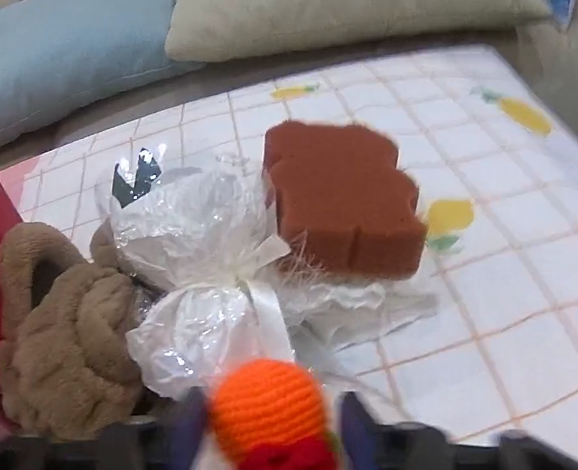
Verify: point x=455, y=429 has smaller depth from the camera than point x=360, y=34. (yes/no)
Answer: yes
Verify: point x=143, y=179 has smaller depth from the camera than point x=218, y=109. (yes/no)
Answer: yes
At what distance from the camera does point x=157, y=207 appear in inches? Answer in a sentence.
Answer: The distance between the lens and point x=157, y=207 is 7.7 inches.
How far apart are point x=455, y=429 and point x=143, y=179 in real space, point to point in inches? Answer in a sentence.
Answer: The Euclidean distance from point x=455, y=429 to point x=143, y=179 measures 6.9 inches.
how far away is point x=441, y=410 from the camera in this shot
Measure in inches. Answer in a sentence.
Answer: The camera sees point x=441, y=410 at a depth of 8.1 inches.
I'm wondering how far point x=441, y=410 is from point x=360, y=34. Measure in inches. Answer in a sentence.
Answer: Between point x=360, y=34 and point x=441, y=410, the distance is 16.7 inches.
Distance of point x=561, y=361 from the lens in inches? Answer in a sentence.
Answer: Looking through the camera, point x=561, y=361 is about 8.3 inches away.
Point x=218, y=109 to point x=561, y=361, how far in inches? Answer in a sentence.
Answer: The distance separating point x=218, y=109 and point x=561, y=361 is roughly 14.5 inches.
